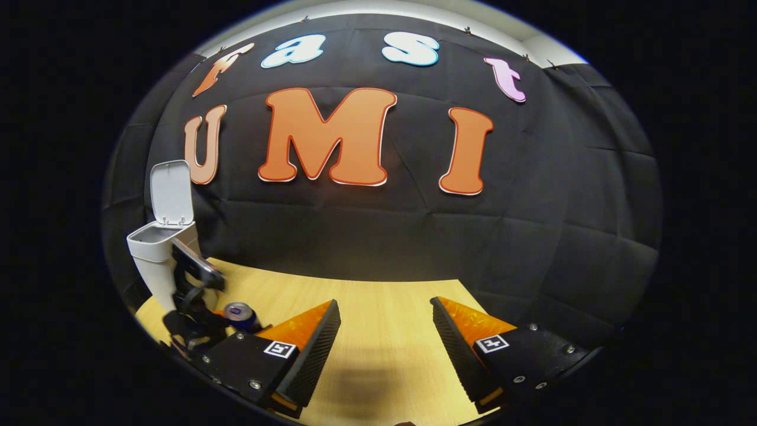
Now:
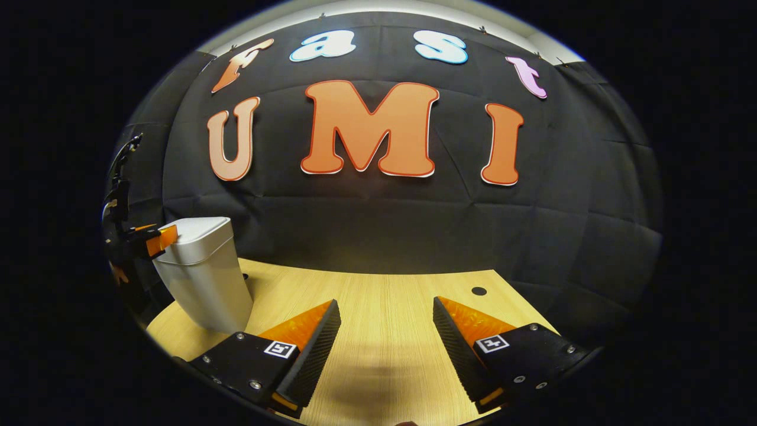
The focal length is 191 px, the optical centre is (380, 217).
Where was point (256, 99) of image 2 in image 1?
[224, 107]
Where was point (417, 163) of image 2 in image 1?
[369, 171]
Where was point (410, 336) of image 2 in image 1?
[354, 342]
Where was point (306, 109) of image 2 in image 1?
[266, 117]
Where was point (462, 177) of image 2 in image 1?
[417, 186]
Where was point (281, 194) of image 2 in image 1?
[243, 200]
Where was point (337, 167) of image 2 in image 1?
[290, 175]
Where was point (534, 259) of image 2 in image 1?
[503, 268]
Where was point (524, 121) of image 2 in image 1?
[493, 126]
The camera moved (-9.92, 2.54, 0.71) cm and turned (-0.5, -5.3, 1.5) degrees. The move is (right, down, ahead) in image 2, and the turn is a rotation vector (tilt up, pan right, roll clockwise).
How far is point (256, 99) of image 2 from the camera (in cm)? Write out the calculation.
Same point in image 1: (224, 107)
Lens distortion: too large to triangulate
Depth by eye ≈ 44.0 cm
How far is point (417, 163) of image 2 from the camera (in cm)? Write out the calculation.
Same point in image 1: (369, 171)
Lens distortion: too large to triangulate
Depth by eye ≈ 55.9 cm
